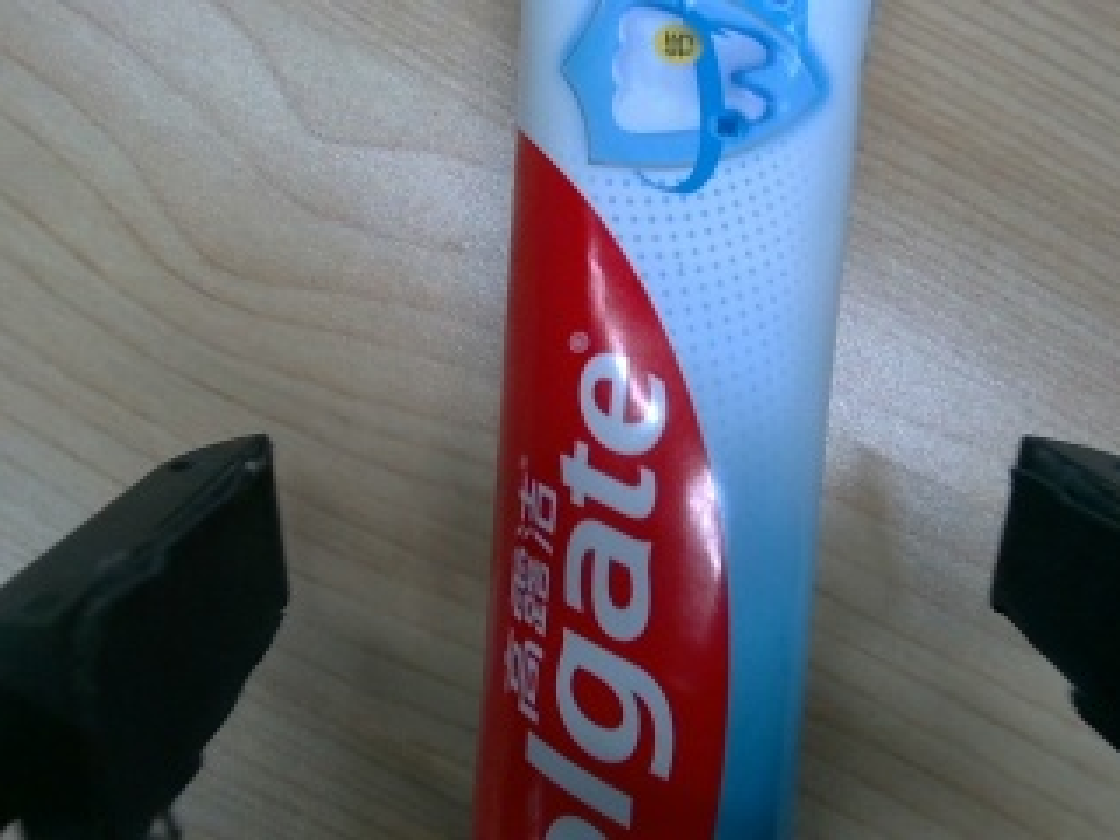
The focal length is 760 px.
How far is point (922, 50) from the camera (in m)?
0.116
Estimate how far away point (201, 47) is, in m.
0.115
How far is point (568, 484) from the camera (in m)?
0.084
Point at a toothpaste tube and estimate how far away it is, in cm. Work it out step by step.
Location: (652, 456)
Endpoints: (501, 410), (823, 428)
Size in the image = √((823 - 501)² + (428 - 410)²) = 323 px
Actual size ≈ 3.8 cm
Depth = focal length × actual size / size in the image = 760 × 3.8 / 323 = 8.9 cm
